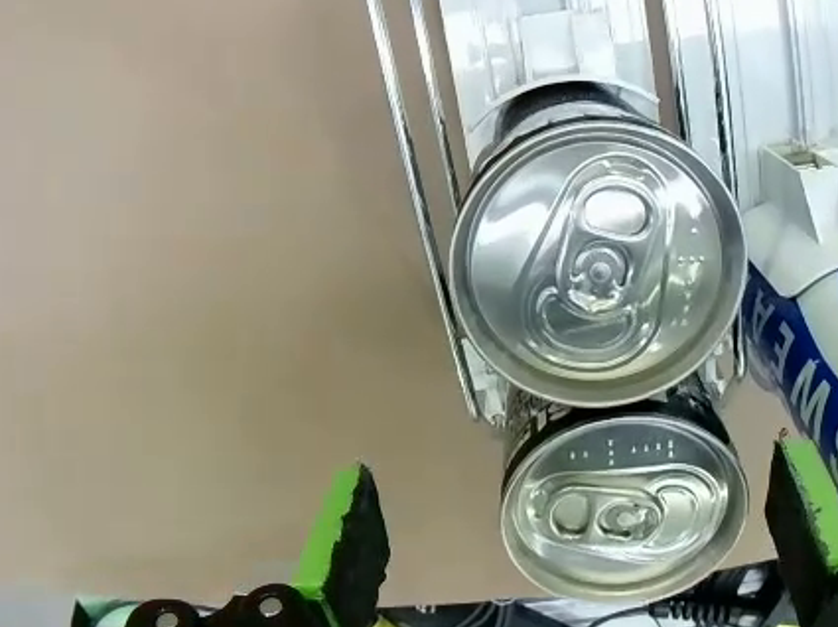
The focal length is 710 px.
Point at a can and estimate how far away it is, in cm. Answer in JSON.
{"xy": [624, 497], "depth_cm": 13.8}
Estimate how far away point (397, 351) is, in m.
0.27
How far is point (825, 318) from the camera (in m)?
0.16
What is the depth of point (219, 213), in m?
0.25
